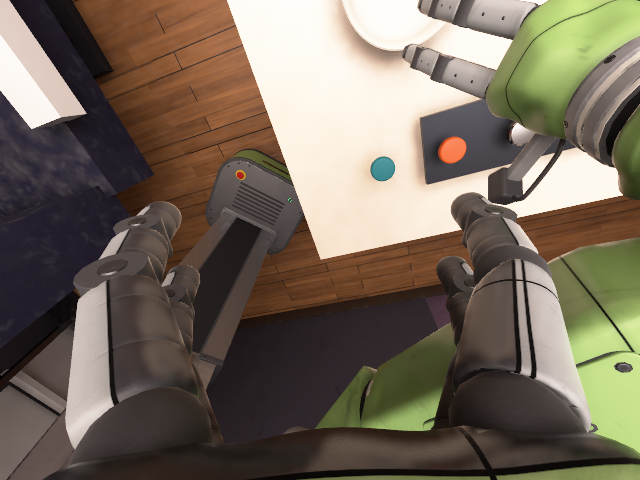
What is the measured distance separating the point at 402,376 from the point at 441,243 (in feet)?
5.409

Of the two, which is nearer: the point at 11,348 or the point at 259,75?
the point at 259,75

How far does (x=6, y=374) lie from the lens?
112.4 centimetres

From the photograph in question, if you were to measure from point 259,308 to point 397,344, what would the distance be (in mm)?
1061

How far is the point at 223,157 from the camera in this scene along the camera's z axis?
1.425m

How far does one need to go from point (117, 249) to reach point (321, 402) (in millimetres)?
1578

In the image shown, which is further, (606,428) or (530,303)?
(606,428)

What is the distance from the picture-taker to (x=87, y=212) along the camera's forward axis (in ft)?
2.493

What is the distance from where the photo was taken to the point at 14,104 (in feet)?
2.104

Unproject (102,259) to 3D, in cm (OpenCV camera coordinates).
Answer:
(-6.4, 0.6, 7.6)

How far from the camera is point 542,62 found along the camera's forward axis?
14.3 cm

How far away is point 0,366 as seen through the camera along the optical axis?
116.9cm

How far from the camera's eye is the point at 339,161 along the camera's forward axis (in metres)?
0.517

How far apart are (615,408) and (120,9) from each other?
1756 millimetres

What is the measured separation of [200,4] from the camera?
109.1cm

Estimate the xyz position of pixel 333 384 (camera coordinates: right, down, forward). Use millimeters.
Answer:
(76, 816, 1457)

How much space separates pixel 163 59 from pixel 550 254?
7.954ft

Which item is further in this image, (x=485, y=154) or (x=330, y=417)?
(x=485, y=154)

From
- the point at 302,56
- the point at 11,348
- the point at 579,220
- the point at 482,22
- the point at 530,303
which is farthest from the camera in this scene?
the point at 579,220

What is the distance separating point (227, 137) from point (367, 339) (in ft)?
4.728

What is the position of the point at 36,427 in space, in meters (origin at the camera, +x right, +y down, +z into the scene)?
(-1.350, 0.893, 1.230)

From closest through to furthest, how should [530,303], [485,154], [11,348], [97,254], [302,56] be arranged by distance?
1. [530,303]
2. [302,56]
3. [485,154]
4. [97,254]
5. [11,348]

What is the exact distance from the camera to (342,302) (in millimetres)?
1937
